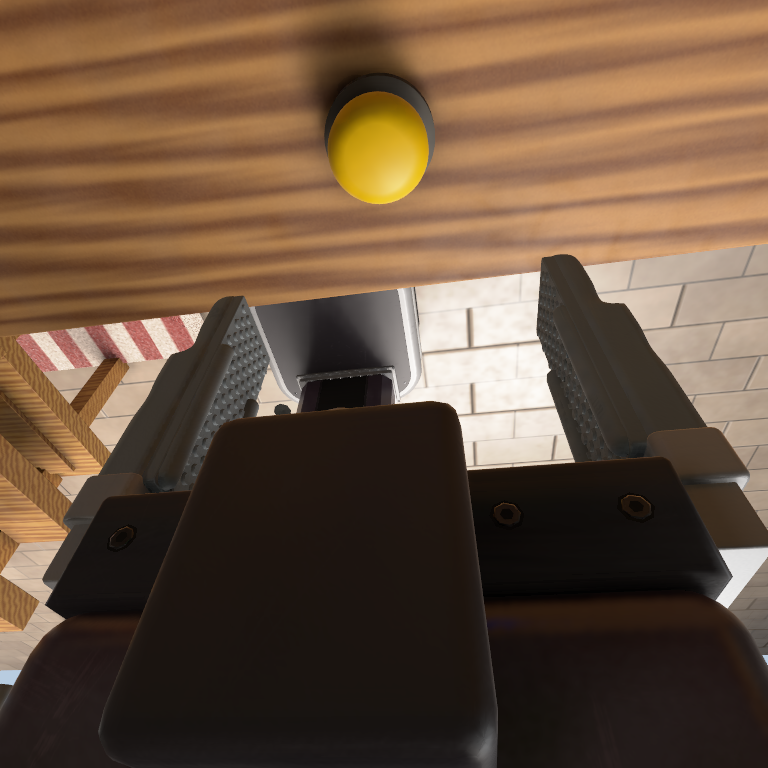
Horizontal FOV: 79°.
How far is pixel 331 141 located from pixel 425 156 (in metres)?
0.053

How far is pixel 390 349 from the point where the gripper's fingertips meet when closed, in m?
1.023

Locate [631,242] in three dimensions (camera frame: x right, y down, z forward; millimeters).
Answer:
(178, -102, 334)

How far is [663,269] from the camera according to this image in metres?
1.275

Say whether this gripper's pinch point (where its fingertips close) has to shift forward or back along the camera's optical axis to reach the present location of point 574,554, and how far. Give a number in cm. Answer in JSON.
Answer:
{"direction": "back", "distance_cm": 9.5}

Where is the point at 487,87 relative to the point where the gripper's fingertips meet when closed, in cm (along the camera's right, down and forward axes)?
(5.8, -15.1, 11.7)

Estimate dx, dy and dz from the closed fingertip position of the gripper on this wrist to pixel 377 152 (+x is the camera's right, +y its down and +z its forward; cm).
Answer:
(-0.7, -10.3, 9.8)

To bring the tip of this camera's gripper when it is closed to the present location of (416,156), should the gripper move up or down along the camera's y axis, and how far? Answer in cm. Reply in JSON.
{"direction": "up", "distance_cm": 10.2}

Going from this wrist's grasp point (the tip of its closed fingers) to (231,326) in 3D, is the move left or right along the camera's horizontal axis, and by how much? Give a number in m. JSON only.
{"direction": "left", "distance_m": 0.049}

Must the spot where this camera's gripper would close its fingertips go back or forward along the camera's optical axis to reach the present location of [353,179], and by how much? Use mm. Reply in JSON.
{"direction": "forward", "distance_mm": 109}

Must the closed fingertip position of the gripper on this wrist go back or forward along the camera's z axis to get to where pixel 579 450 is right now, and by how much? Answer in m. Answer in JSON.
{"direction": "back", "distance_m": 0.043}

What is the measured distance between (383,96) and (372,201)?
0.054 metres

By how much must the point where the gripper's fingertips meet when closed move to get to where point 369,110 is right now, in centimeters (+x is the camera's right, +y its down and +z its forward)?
(-1.1, -12.0, 8.8)

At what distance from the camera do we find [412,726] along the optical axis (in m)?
0.033

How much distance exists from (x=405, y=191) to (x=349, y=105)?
53 millimetres

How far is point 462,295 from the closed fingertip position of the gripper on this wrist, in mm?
1235

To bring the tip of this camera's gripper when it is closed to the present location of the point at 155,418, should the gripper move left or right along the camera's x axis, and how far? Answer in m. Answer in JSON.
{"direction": "left", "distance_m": 0.058}

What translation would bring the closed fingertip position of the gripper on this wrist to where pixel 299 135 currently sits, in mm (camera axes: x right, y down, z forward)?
(-56, -133, 137)

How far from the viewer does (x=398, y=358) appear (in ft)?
3.924

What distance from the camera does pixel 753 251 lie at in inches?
48.52
